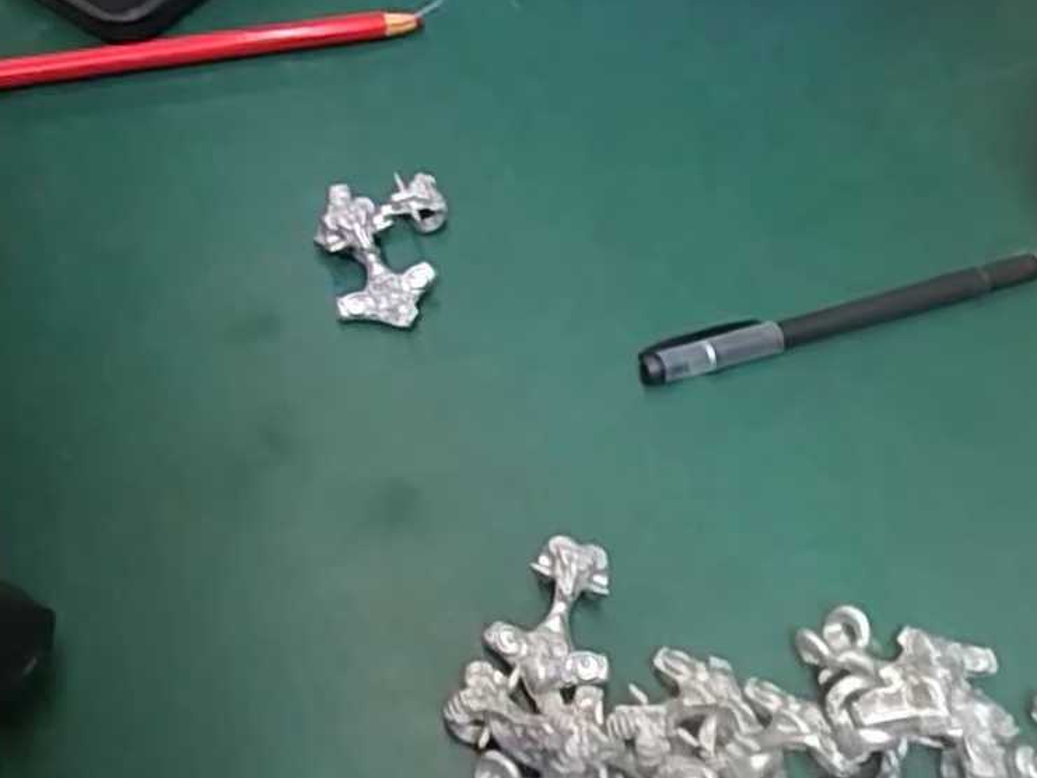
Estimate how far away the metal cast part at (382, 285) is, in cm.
32.9
